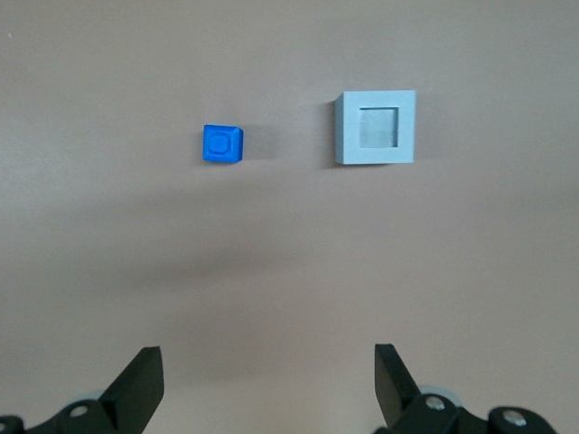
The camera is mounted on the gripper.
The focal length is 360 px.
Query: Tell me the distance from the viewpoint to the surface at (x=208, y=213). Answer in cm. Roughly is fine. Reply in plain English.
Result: The surface at (x=208, y=213) has a depth from the camera of 55 cm.
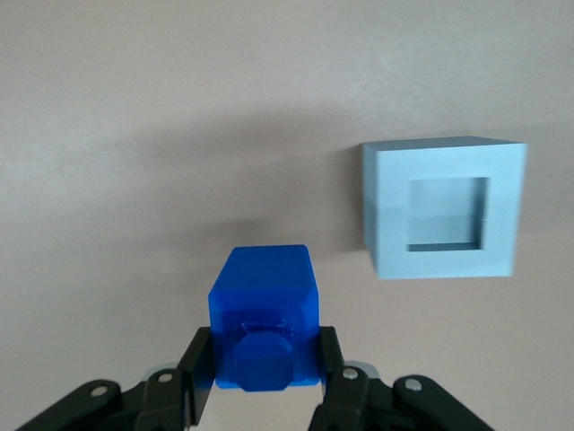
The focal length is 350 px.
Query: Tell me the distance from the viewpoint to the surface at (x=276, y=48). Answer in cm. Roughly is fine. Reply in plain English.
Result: The surface at (x=276, y=48) has a depth from the camera of 28 cm.
